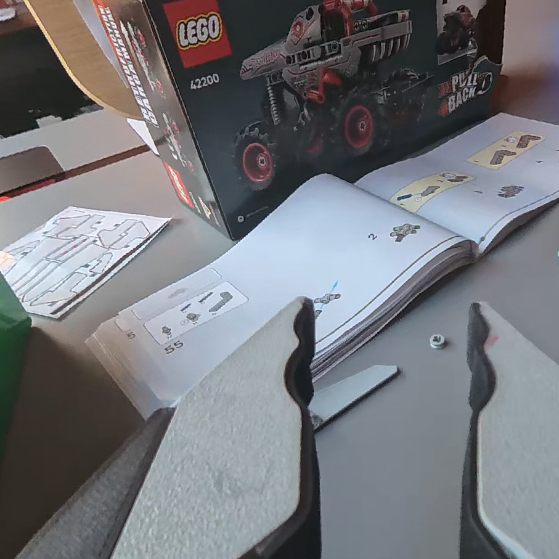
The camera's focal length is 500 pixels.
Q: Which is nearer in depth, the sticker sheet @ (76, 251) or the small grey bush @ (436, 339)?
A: The small grey bush is nearer the lens.
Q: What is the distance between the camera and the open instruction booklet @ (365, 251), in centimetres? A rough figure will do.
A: Looks like 29cm.
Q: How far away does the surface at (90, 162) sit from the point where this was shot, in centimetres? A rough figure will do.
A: It's about 55cm away.
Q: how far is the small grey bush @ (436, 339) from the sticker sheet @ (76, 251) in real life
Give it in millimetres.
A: ~274mm
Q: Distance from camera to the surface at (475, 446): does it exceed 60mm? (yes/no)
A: Yes.
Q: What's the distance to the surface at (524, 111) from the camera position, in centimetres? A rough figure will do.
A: The camera is 44cm from the surface at (524, 111).
